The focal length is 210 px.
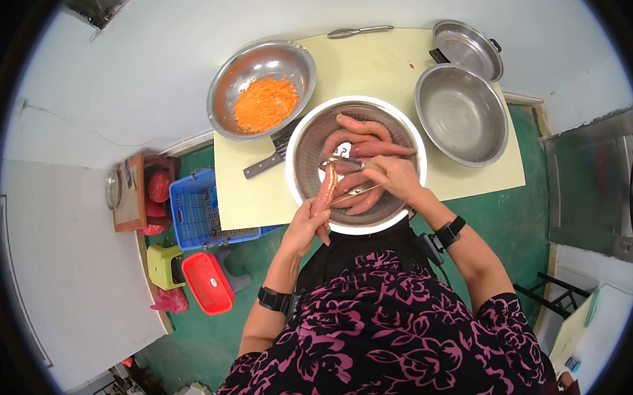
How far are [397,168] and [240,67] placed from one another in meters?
0.55

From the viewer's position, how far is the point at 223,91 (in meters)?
0.54

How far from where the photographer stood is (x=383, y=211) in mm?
469

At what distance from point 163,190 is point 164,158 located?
253 mm

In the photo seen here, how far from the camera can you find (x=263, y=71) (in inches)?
21.04

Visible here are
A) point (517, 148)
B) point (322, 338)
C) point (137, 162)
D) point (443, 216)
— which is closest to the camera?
point (322, 338)

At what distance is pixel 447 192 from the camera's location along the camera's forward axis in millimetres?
518

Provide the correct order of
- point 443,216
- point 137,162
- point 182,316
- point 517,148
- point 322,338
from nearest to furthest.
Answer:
1. point 322,338
2. point 443,216
3. point 517,148
4. point 137,162
5. point 182,316

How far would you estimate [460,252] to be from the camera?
296mm

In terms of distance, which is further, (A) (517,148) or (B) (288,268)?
(A) (517,148)

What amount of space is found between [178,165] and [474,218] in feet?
7.00

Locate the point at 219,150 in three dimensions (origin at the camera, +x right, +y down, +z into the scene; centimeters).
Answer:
(-29.8, -14.3, 59.3)

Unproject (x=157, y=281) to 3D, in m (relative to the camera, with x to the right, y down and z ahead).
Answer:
(-1.259, 0.656, 1.226)

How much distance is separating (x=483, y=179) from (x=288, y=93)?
629 millimetres

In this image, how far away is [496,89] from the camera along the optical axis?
0.45m

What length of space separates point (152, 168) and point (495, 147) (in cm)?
182.9

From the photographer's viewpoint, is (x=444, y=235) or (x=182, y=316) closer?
(x=444, y=235)

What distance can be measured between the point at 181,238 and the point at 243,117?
0.90 meters

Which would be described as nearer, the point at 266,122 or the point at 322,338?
the point at 322,338

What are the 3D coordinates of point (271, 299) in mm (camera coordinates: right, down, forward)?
(-79, 176, 333)

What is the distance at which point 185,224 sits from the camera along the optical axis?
112.1 centimetres

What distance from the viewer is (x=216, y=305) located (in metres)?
1.06

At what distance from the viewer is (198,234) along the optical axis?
119.2 cm
